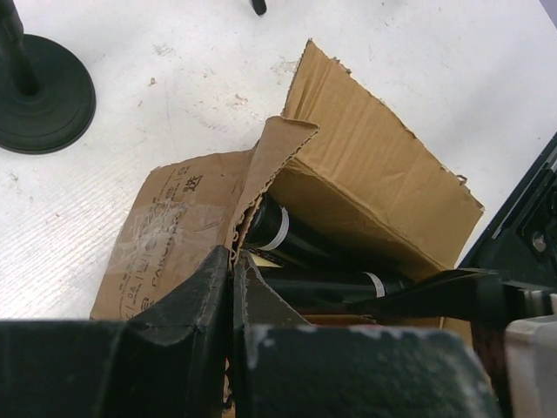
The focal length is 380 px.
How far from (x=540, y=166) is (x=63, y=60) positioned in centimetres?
69.1

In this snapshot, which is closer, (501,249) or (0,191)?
(0,191)

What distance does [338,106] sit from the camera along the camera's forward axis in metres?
0.23

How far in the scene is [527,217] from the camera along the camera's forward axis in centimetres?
59.9

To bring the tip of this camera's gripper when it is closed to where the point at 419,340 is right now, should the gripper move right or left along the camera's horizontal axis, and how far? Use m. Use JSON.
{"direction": "right", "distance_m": 0.030}

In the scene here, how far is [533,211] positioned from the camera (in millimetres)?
606

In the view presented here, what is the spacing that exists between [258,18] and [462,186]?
299 millimetres

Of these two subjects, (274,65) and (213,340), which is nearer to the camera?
(213,340)

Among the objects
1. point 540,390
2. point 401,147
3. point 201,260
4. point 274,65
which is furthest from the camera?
point 274,65

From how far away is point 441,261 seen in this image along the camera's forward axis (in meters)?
0.33

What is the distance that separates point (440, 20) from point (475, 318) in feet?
1.78

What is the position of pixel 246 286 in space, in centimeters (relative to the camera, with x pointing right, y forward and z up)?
(-0.9, 9.9, -2.1)

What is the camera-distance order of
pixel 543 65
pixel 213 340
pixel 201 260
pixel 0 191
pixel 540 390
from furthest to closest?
pixel 543 65 → pixel 0 191 → pixel 201 260 → pixel 540 390 → pixel 213 340

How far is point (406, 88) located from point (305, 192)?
0.35 m

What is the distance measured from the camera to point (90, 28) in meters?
0.36

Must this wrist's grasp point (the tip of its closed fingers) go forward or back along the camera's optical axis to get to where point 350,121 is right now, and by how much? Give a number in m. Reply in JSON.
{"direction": "forward", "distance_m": 0.087}

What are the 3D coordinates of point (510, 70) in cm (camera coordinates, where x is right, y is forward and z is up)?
(36.9, 63.3, 22.2)

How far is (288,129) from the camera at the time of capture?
154mm

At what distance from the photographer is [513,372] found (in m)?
0.12

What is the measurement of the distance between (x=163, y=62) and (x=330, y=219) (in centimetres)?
25.2

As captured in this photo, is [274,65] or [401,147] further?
[274,65]

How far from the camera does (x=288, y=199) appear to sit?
269 mm

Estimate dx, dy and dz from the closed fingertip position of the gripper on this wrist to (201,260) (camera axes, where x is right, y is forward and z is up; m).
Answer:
(-0.016, 0.013, -0.004)

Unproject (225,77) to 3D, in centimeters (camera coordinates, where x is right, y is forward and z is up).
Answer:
(-5.9, 41.8, 14.7)

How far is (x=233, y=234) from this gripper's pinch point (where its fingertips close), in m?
0.02

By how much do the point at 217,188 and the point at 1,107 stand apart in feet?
0.83

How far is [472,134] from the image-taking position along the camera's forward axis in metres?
0.58
